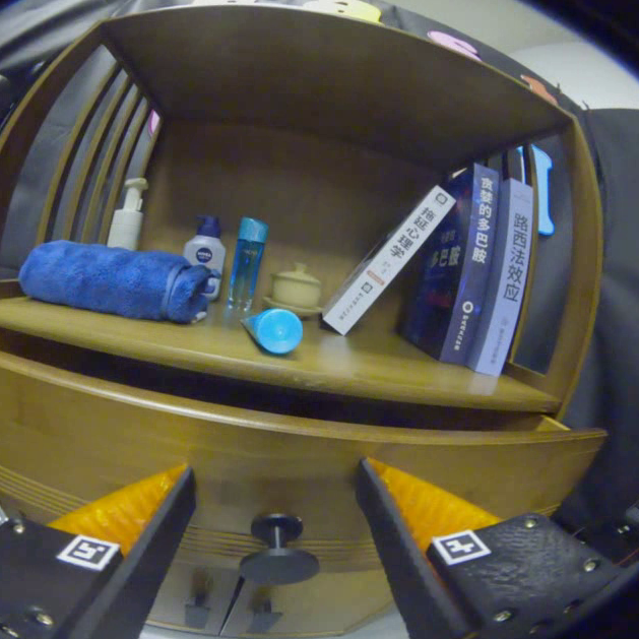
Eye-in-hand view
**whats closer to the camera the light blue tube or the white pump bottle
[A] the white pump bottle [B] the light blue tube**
[B]

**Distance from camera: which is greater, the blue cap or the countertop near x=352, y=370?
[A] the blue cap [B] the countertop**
[A]

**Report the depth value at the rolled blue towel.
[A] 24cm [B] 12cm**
[A]

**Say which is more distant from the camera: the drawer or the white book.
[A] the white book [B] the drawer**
[A]

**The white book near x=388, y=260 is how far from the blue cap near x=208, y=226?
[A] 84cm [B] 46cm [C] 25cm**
[C]

